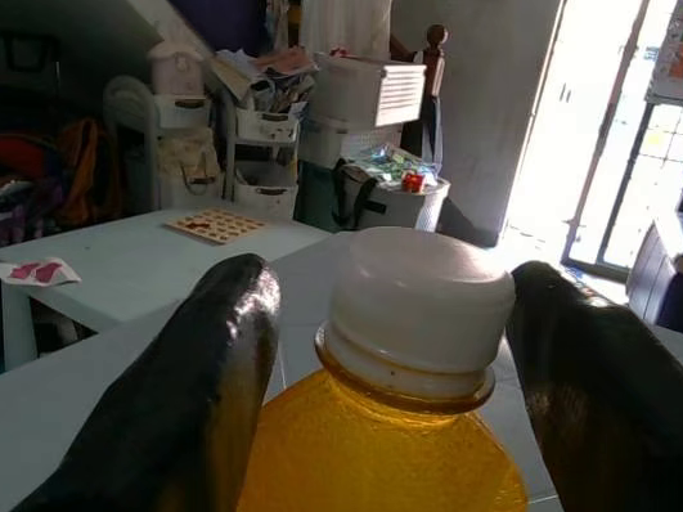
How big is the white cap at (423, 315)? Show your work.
Physical size ≈ 2.7 cm
Edge pixels: (333, 292), (501, 335)
Size in pixels = √((501 - 333)² + (335 - 292)²) = 173 px
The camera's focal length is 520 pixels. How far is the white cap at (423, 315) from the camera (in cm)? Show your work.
Depth = focal length × physical size / size in pixels = 520 × 2.7 / 173 = 8.1 cm
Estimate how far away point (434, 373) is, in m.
0.079
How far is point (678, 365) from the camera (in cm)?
6.7
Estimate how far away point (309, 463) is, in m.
0.090
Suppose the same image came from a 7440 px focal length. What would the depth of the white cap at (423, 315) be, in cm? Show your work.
Depth = focal length × physical size / size in pixels = 7440 × 2.7 / 173 = 116.1 cm
